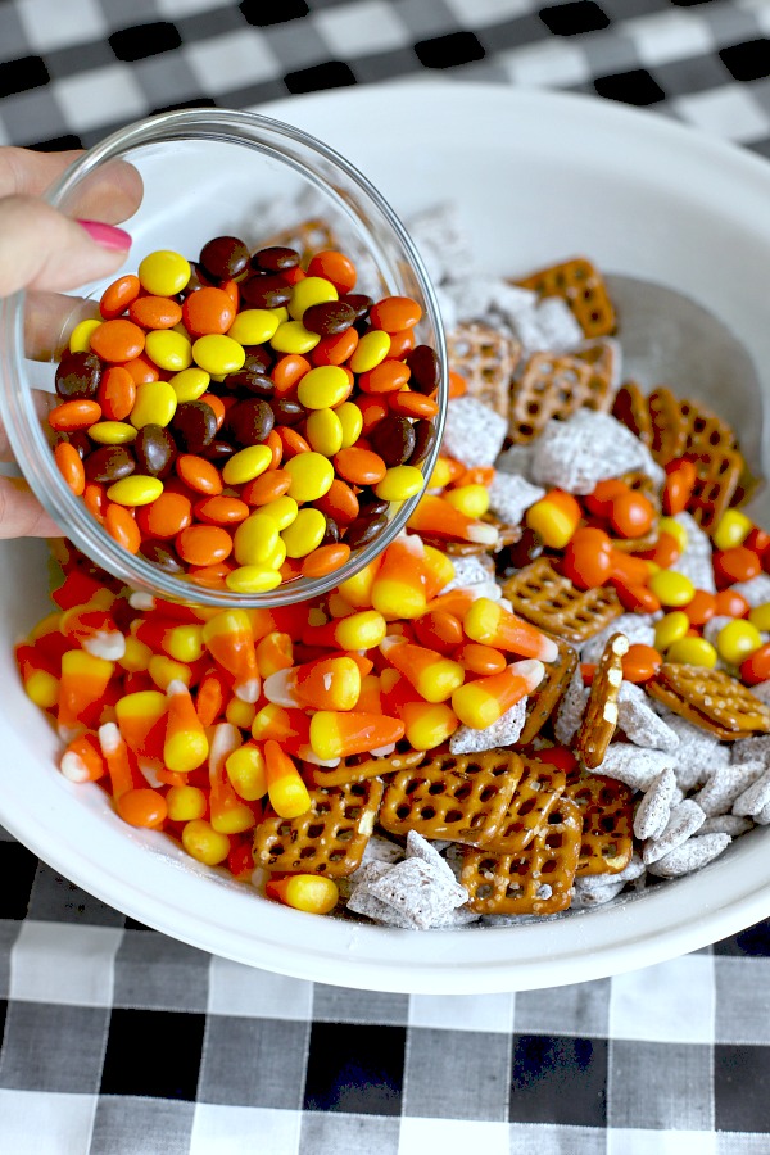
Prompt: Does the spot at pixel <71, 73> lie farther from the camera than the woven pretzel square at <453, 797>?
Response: yes

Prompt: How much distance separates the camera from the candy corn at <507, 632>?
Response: Estimated at 37.1 cm.

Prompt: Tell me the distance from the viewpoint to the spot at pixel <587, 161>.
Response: 43.4 cm or so.

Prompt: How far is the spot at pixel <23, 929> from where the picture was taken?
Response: It's about 39.4 cm away.

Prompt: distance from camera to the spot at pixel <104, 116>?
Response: 49.4 cm.

